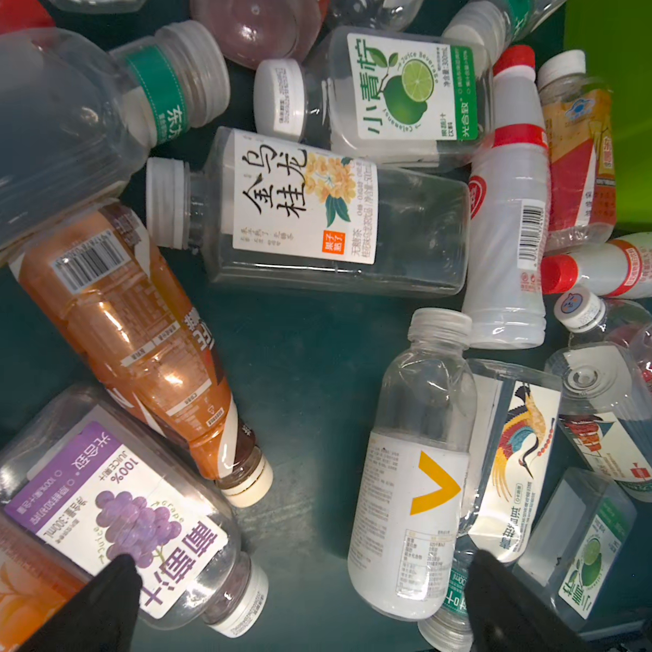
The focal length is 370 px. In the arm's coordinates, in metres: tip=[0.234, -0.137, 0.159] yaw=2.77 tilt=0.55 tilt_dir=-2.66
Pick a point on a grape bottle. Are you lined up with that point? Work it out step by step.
Grape bottle: pixel (125, 508)
Where the gripper would land: (222, 438)
Error right in the image ≈ -0.048 m
Error up in the image ≈ -0.028 m
Image right, in the arm's axes = (cos(yaw), sin(yaw)) = (cos(2.77), sin(2.77)) = (-0.932, 0.363)
Image up, in the arm's axes = (-sin(yaw), cos(yaw)) = (-0.363, -0.932)
Move = error right × image right + error up × image up = -0.048 × (-0.932, 0.363) + (-0.028) × (-0.363, -0.932) = (0.055, 0.009) m
Target = tip + move = (0.234, -0.137) + (0.055, 0.009) = (0.289, -0.128) m
Distance to move = √(0.055² + 0.009²) = 0.056 m
Lined up (within 0.02 m)? 0.056 ≥ 0.02, so no
